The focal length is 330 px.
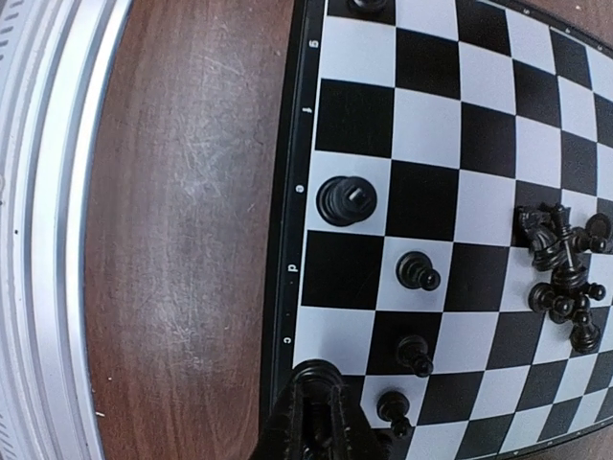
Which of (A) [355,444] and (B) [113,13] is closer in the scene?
(A) [355,444]

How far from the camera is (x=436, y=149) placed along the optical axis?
0.421ft

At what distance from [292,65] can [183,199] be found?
7.7 cm

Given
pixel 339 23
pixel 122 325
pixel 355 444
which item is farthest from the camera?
pixel 122 325

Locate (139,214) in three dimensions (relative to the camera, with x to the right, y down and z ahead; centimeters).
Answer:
(-8.3, -0.6, 14.2)

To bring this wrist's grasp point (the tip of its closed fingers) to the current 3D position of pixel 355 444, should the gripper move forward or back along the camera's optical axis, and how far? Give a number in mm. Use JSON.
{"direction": "back", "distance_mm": 31}

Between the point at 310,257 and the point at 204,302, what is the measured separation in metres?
0.058

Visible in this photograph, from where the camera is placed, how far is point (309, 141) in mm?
127

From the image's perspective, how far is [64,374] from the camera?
0.479ft

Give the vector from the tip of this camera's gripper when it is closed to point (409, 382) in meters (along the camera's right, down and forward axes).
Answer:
(0.044, 0.018, 0.043)

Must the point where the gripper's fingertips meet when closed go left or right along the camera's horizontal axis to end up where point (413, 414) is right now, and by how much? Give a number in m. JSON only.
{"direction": "right", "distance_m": 0.048}

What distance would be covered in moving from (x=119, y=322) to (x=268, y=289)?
0.288 ft

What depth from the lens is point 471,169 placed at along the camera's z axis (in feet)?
0.424

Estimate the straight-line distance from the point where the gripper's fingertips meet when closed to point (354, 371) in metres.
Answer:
0.046

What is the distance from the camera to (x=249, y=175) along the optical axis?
0.469ft

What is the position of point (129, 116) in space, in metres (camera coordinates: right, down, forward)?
(-0.091, -0.055, 0.139)

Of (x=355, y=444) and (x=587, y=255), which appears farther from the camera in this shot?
(x=587, y=255)

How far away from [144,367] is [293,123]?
0.144m

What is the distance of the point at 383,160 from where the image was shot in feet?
0.420

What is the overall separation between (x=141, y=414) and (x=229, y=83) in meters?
0.186

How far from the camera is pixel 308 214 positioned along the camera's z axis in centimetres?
12.8

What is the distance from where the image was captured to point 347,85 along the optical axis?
0.126 meters

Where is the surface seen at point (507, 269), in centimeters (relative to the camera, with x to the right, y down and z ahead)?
(9.2, 2.0, 13.3)

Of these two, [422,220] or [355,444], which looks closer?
[355,444]

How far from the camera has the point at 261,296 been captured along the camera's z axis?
0.481 ft

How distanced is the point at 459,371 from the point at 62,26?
29.4cm

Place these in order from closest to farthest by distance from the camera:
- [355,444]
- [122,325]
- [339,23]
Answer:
[355,444]
[339,23]
[122,325]
